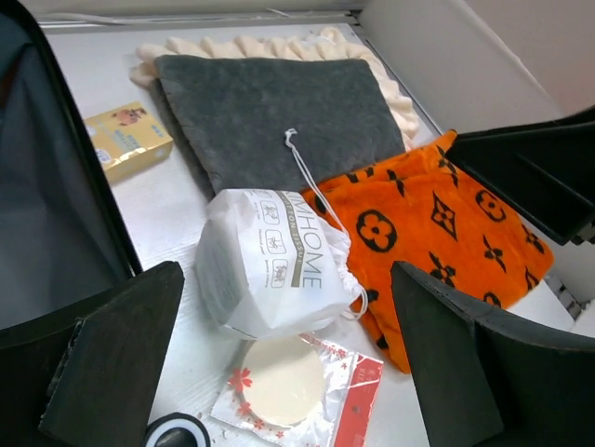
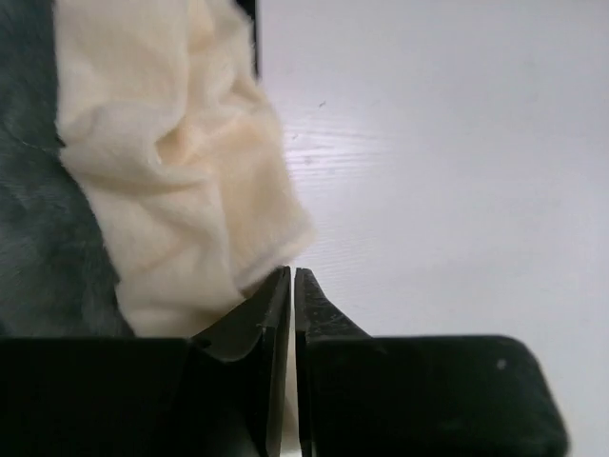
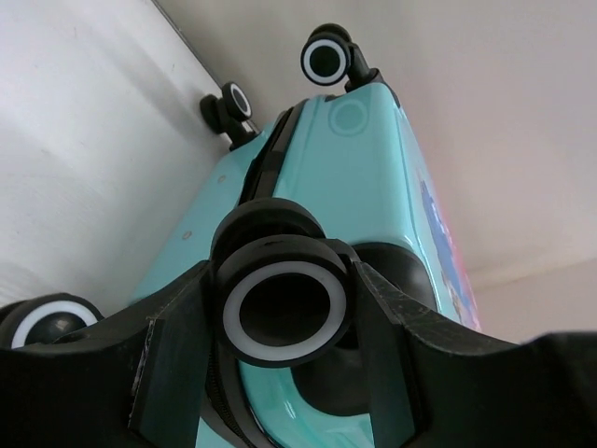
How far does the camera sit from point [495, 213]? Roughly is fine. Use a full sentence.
Looking through the camera, point [495, 213] is about 81 cm away.
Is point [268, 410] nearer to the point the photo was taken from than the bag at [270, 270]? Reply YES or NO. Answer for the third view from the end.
NO.
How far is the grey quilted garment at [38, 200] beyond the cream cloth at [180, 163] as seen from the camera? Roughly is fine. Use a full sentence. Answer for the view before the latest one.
The depth of the grey quilted garment at [38, 200] minus the depth of the cream cloth at [180, 163] comes out to 6 cm.
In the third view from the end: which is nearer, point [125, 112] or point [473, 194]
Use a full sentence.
Looking at point [125, 112] and point [473, 194], what sits nearer the lens is point [125, 112].
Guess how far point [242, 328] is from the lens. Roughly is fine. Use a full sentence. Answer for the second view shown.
The camera depth at point [242, 328] is 8 cm.
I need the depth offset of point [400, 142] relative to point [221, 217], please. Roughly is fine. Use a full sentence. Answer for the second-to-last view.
Relative to point [221, 217], point [400, 142] is further back by 17 cm.
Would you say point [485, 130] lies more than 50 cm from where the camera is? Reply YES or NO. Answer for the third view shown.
YES.
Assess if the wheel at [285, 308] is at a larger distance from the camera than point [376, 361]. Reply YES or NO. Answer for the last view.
YES.
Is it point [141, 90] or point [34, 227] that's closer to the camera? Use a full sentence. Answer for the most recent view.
Between point [141, 90] and point [34, 227], the one that comes first in depth is point [34, 227].
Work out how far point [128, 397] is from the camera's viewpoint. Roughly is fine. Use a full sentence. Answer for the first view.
Point [128, 397] is at a depth of 10 cm.
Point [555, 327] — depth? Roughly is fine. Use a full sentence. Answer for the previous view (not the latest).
In camera coordinates, point [555, 327] has a depth of 40 cm.
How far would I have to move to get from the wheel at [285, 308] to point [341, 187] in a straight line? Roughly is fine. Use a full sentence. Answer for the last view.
Point [341, 187] lies at a distance from the wheel at [285, 308] of about 13 cm.
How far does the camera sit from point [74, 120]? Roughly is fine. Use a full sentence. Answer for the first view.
The z-distance from the camera to point [74, 120] is 29 cm.
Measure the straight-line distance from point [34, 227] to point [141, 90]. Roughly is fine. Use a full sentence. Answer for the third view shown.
Measured in 3D, the distance from point [34, 227] to point [141, 90] is 21 cm.
